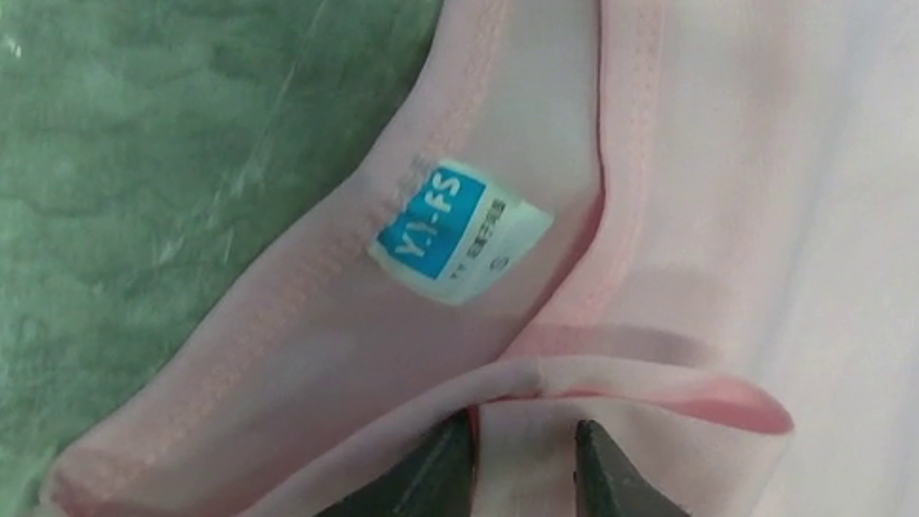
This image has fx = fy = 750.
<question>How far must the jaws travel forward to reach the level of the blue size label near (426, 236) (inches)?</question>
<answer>Around 0.9 inches</answer>
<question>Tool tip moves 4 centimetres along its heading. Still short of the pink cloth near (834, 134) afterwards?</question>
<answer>Yes</answer>
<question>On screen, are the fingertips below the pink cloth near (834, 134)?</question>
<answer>Yes</answer>
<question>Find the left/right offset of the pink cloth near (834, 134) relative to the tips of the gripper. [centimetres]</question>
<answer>7.8 centimetres right</answer>
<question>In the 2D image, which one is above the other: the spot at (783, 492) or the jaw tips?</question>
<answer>The jaw tips</answer>
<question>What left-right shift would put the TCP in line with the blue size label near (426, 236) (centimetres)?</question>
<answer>1.8 centimetres left</answer>
